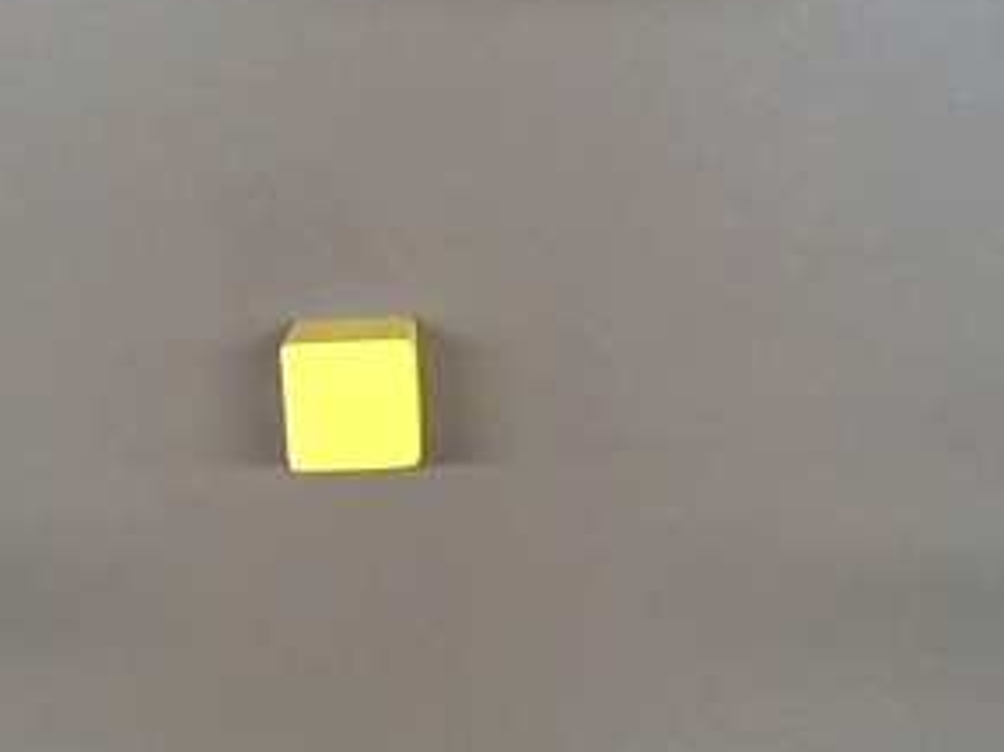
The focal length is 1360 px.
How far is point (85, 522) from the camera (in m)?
0.567
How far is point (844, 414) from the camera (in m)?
0.547
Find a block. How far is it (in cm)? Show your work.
Position in the image: (351, 400)
Edge pixels: (282, 399), (422, 392)
Apparent span = sqrt((422 - 282)^2 + (399 - 392)^2) = 140 px
Actual span: about 5.2 cm
Distance = focal length * actual span / apparent span = 1360 * 5.2 / 140 = 50.5 cm
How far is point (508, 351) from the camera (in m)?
0.546
